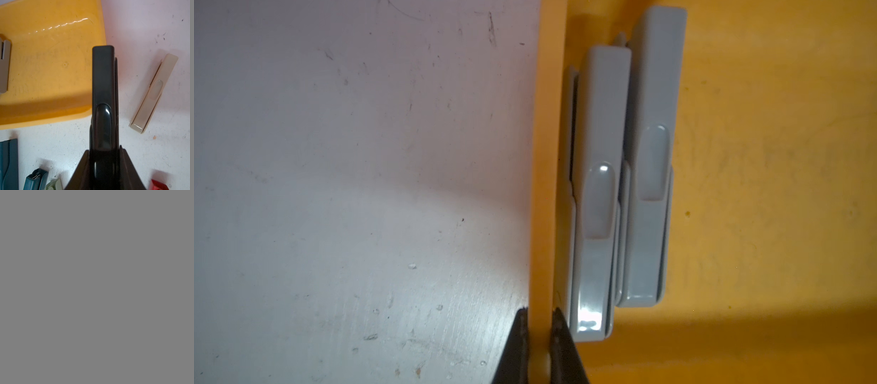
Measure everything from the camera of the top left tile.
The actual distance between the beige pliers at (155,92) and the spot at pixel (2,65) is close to 14.5 inches.
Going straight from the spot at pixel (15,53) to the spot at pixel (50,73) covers 5.1 inches.
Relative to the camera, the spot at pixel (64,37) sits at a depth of 11.3 inches.
